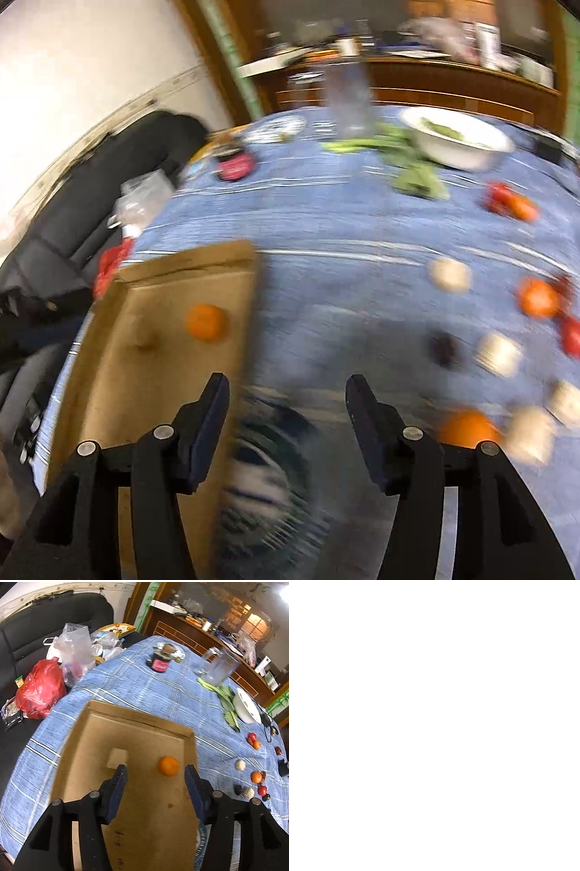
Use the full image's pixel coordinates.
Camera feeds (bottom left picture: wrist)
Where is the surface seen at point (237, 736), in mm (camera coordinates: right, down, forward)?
(273, 27, 335)

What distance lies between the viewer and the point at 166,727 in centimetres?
24.9

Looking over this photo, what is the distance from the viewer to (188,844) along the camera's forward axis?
145mm

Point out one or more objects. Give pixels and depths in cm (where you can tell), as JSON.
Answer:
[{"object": "round worktop", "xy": [161, 697], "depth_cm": 29.8}, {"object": "orange", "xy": [169, 765], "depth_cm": 20.8}, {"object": "shallow cardboard box", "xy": [134, 724], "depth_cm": 25.3}, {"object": "pale block", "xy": [117, 761]}]

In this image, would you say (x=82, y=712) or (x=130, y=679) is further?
(x=130, y=679)

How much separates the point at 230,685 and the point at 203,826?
0.558 metres

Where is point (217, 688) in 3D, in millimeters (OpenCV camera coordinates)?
(256, -138, 421)

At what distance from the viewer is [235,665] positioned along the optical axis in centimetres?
32.7

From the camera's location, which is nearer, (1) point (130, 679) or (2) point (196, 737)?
(2) point (196, 737)

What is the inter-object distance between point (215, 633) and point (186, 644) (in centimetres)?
27.6

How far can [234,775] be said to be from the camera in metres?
0.267

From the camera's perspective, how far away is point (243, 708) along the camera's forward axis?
13.92 inches

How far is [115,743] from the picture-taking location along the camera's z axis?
0.227 meters

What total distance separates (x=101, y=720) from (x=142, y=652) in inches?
11.44

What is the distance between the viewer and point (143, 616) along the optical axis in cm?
103.2

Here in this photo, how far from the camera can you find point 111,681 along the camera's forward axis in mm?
287

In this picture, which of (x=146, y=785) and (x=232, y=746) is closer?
(x=146, y=785)

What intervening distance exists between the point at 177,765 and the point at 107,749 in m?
0.119
